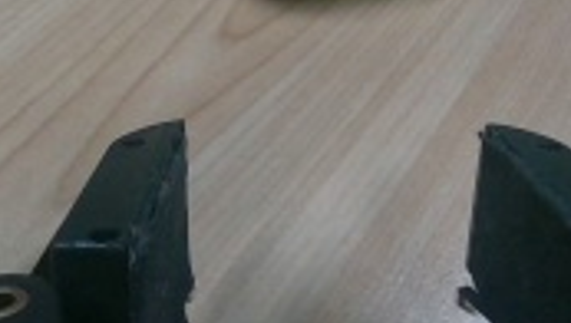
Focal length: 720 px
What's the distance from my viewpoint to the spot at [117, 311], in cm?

7.2 cm

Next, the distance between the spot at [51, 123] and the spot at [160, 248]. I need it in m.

0.063 m

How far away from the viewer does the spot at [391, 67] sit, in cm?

15.6 cm

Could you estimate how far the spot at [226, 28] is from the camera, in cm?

15.4 cm

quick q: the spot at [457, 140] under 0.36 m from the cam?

Yes

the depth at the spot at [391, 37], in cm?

16.1 cm

